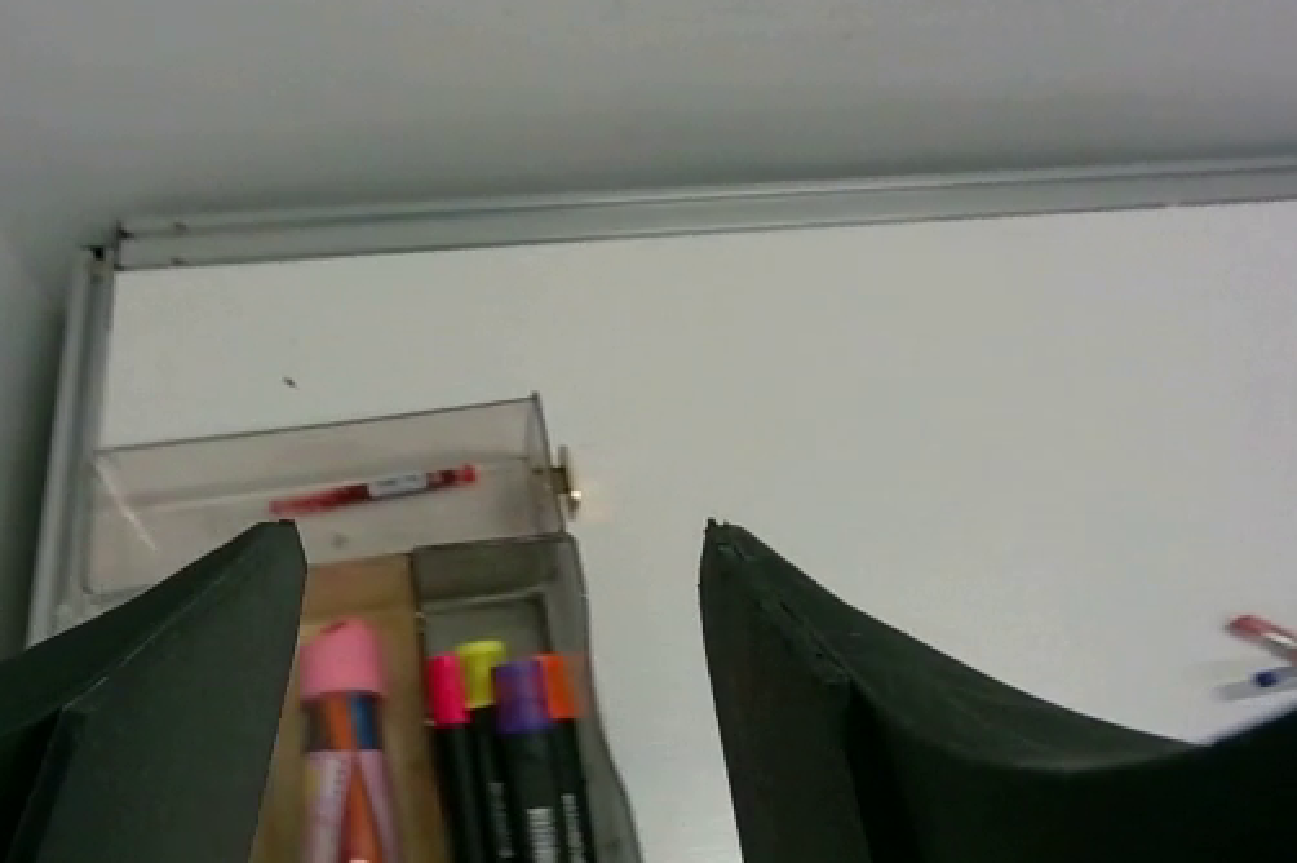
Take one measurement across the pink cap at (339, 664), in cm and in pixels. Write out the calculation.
Actual span ~ 3.1 cm
Edges: (335, 624), (342, 691)
Span in pixels = sqrt((342 - 335)**2 + (691 - 624)**2) = 67 px
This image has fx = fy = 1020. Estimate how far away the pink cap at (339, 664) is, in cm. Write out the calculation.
Distance from the camera = focal length * actual span / span in pixels = 1020 * 3.1 / 67 = 47.2 cm
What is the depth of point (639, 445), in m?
0.585
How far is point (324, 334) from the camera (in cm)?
61.2
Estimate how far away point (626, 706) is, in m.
0.508
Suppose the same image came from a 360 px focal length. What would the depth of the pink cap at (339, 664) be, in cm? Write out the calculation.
Distance from the camera = focal length * actual span / span in pixels = 360 * 3.1 / 67 = 16.7 cm
